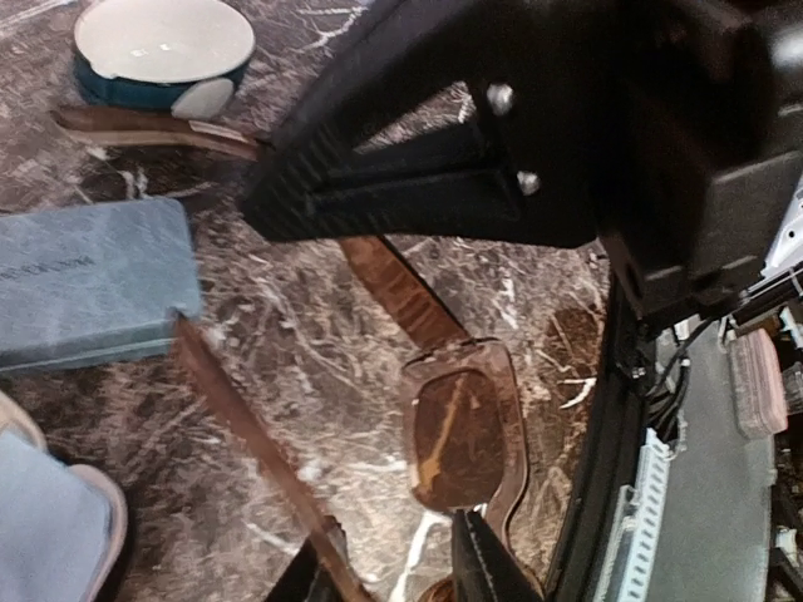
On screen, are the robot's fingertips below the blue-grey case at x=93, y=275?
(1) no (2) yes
(2) yes
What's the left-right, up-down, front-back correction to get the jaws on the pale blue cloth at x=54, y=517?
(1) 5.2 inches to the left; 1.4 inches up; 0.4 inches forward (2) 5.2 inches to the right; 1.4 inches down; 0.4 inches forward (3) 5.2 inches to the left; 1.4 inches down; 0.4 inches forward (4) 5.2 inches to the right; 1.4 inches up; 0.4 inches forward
(3) 5.2 inches to the left; 1.4 inches down; 0.4 inches forward
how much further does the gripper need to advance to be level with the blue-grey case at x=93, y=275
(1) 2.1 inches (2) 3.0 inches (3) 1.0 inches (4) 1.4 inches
(2) 3.0 inches
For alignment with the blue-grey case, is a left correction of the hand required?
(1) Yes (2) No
(1) Yes
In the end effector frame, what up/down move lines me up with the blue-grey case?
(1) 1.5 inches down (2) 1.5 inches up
(2) 1.5 inches up
